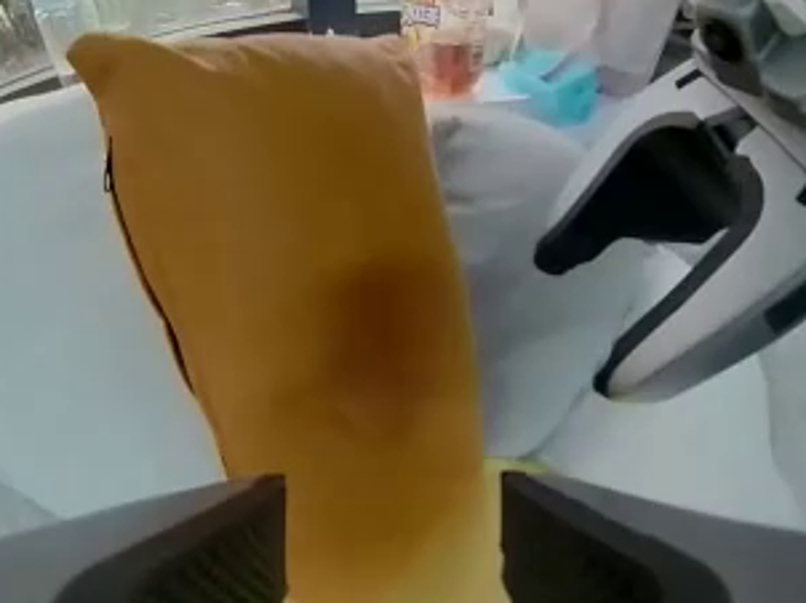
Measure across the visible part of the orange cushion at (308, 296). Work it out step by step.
Real size ≈ 15.5 cm
Opposite edges: (174, 338), (453, 253)
Apparent size = √((453 - 174)² + (338 - 253)²) = 292 px
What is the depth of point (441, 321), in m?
0.235
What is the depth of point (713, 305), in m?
0.100
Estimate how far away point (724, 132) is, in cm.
11.7
